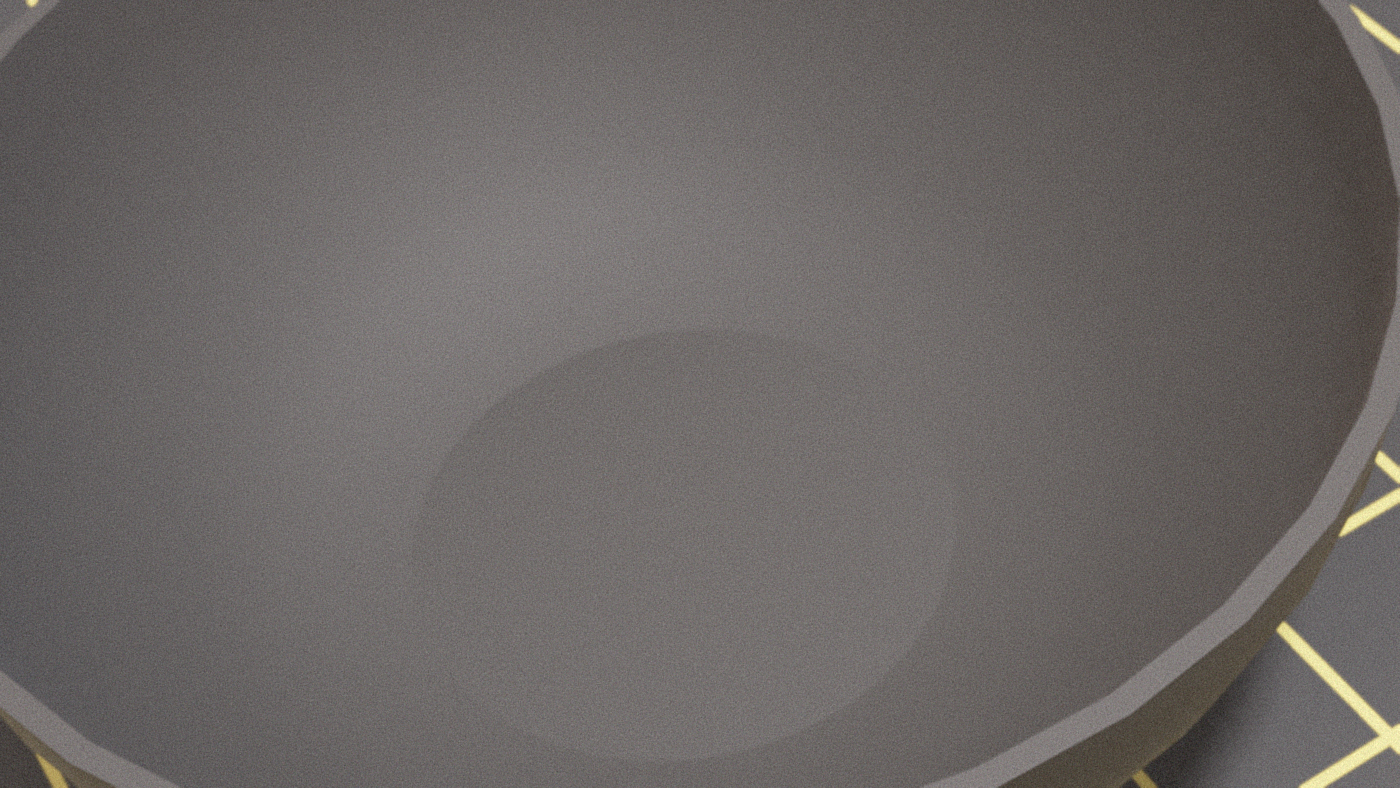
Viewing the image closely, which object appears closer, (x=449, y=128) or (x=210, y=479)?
(x=210, y=479)

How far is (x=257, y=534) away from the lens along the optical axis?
1.169 ft

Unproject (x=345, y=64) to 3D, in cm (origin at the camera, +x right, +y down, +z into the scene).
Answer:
(-5.2, -4.8, 38.2)

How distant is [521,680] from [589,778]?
19 mm

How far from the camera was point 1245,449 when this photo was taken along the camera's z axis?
0.327 meters

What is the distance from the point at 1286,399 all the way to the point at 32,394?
0.528ft

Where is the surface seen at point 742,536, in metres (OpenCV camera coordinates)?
(0.006, 0.019, 0.356)

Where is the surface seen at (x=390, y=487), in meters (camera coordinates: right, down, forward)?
(-0.044, 0.013, 0.367)

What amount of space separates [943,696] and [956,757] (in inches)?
0.51

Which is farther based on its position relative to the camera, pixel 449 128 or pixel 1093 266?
pixel 449 128

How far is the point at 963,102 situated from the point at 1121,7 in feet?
0.098

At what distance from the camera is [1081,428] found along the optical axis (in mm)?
354

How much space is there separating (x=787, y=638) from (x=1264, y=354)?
72 millimetres

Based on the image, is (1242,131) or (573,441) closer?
(1242,131)

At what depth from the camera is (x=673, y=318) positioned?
1.259 ft

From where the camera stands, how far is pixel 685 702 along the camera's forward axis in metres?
0.339

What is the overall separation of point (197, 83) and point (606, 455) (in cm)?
7.8

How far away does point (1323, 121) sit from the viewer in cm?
32.5

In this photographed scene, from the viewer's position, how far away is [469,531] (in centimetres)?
36.2

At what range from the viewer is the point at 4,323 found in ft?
1.119

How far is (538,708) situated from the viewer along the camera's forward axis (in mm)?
341
